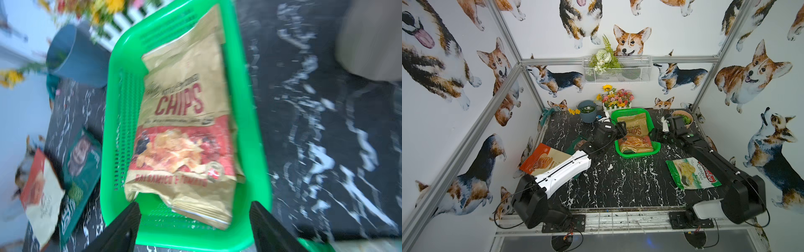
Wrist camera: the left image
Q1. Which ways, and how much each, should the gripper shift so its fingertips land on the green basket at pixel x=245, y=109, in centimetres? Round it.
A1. I'd say 6 centimetres to the right, 3 centimetres up and 11 centimetres forward.

